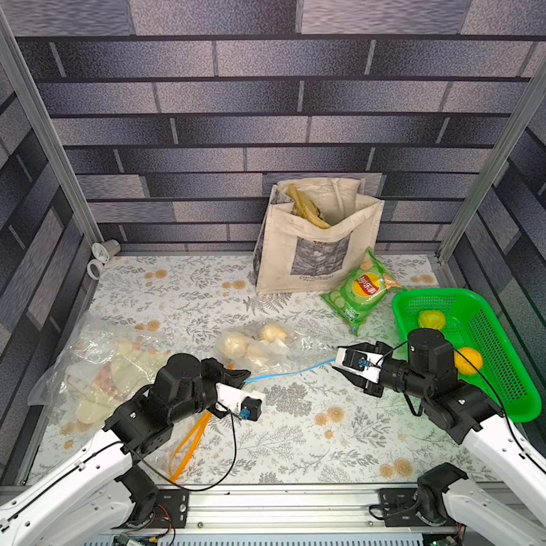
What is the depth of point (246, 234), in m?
1.217
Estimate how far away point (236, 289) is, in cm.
114.2
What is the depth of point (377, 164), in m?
1.029
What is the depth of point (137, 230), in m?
1.199
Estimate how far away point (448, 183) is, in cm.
107.0
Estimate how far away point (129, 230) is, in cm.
119.9
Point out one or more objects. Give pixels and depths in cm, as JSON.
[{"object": "yellow snack packet in tote", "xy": [304, 205], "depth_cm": 96.9}, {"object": "green chips bag", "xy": [352, 300], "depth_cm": 101.4}, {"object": "beige canvas tote bag", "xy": [310, 235], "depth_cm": 91.1}]
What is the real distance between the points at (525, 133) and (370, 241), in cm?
45.5
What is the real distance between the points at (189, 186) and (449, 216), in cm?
83.6
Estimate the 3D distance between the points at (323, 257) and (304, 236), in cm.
9.6
